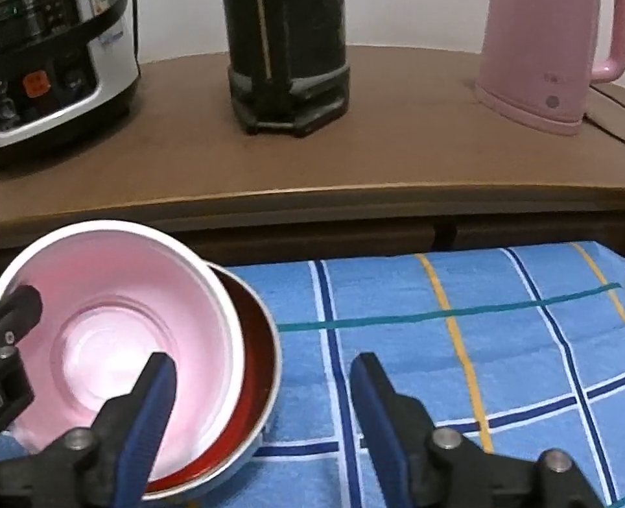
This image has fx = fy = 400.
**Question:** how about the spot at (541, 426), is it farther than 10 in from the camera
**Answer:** no

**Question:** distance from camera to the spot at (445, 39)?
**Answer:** 565 mm

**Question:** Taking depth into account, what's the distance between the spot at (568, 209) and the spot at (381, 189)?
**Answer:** 185 mm

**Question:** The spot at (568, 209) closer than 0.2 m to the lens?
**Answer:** no

